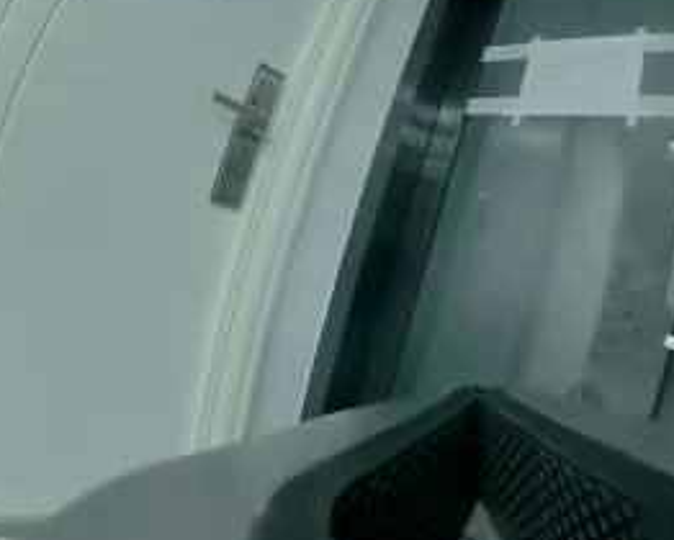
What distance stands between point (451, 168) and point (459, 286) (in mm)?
337

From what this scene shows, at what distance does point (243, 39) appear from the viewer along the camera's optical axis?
0.82 meters

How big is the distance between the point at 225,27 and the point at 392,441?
94.3cm

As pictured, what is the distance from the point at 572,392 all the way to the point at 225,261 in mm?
828

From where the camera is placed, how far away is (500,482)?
92 mm

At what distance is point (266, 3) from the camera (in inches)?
32.09

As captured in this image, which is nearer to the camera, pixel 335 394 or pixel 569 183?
pixel 569 183

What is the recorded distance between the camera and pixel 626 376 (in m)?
0.61

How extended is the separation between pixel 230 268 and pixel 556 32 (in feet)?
3.45

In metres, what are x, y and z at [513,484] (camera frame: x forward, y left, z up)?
(0.086, -0.039, -0.056)

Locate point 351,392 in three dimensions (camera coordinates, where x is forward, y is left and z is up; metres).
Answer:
(1.148, -0.031, -0.353)

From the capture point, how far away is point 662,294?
0.57m

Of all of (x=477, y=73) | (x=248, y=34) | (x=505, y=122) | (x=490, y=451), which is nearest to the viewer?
(x=490, y=451)

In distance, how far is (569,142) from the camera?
75.3cm

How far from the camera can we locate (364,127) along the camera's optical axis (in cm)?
103.2

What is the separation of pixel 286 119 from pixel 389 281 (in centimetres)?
52.4

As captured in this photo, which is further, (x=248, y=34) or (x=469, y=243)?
(x=469, y=243)

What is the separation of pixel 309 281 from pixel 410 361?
1.125 feet

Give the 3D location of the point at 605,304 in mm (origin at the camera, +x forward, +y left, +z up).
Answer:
(663, -532, -92)

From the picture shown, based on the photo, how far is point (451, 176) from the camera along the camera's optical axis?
1.03m

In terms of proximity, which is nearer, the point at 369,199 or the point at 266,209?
the point at 266,209

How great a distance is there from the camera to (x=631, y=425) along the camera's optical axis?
0.07 metres

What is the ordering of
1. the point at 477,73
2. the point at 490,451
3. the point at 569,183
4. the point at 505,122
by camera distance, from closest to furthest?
1. the point at 490,451
2. the point at 569,183
3. the point at 505,122
4. the point at 477,73
